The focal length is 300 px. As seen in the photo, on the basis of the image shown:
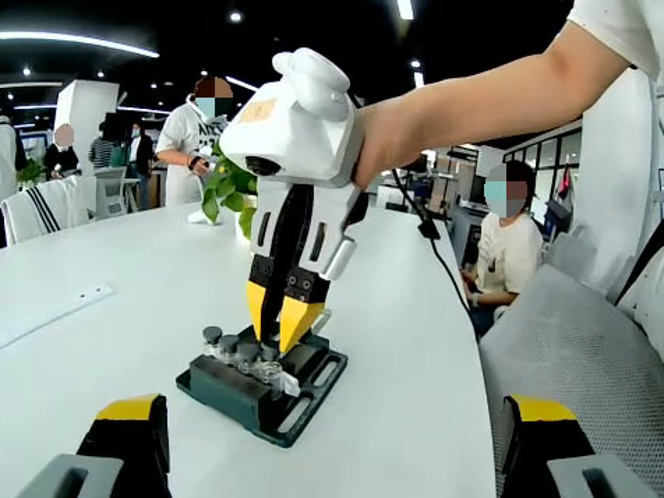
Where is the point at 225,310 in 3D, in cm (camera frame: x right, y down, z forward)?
(-15.9, 9.0, 41.2)

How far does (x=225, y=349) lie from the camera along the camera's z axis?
232mm

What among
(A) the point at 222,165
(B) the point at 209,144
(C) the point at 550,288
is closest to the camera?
(C) the point at 550,288

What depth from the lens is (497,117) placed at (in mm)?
200

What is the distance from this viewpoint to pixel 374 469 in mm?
188

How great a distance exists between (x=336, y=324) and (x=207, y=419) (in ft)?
0.798

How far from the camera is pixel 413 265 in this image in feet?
2.523

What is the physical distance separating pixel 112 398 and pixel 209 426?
10.9 centimetres

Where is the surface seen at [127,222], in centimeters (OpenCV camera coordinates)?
(-71.4, -10.9, 85.1)

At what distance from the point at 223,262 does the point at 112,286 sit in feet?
0.809

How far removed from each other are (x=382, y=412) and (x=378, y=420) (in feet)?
0.042

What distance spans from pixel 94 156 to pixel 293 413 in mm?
4034

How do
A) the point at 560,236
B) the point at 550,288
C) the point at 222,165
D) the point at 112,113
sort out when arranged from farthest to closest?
1. the point at 112,113
2. the point at 560,236
3. the point at 222,165
4. the point at 550,288

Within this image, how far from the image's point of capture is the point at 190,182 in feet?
4.775

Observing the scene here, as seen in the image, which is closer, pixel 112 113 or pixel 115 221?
pixel 115 221

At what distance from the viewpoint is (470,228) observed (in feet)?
8.143

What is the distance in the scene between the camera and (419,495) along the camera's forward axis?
0.527ft

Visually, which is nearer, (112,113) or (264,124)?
(264,124)

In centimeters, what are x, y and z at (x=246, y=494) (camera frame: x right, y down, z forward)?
(-6.2, 17.4, 14.9)

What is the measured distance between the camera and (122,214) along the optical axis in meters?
2.548

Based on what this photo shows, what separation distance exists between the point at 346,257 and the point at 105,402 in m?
0.267

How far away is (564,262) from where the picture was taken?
108.6cm

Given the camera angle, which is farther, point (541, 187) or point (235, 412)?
point (541, 187)
